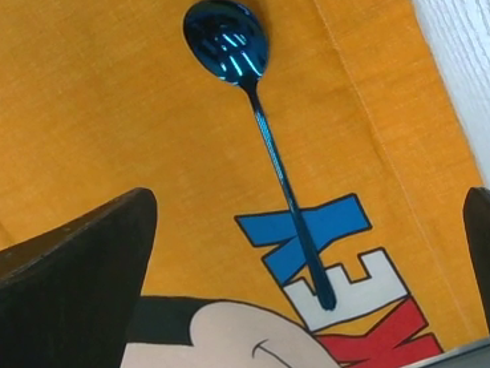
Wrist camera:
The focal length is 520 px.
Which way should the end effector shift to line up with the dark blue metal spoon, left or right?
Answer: left
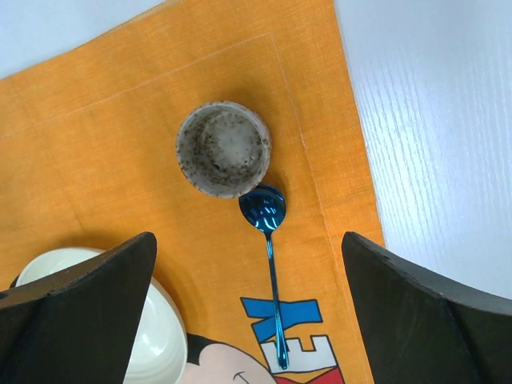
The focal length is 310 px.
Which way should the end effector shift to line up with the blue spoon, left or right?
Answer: right
